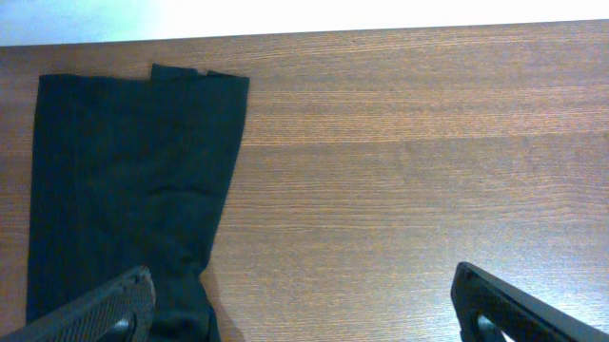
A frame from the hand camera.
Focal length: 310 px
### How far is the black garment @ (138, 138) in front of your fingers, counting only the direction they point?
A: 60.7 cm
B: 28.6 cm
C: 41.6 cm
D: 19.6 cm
B

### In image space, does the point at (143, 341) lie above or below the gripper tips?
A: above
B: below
B

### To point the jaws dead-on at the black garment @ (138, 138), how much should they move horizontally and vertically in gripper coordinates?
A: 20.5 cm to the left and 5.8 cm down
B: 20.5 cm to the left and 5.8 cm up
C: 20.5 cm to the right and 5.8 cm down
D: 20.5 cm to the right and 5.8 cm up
A

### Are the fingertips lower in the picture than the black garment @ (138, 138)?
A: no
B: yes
B

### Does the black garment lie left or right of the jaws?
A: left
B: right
A

